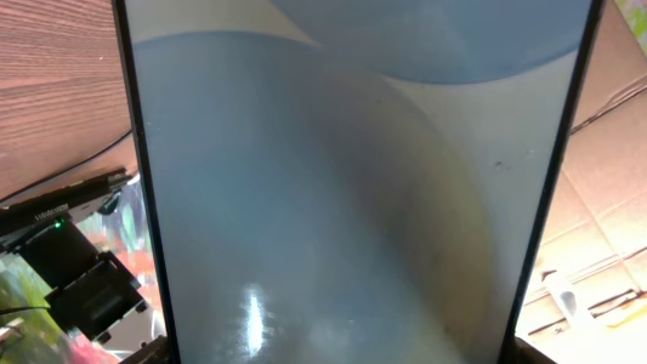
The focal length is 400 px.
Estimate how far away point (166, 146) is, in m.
0.071
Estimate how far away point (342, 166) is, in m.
0.073
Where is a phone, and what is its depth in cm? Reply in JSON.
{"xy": [353, 121], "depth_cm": 7.0}
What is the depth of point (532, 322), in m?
0.960
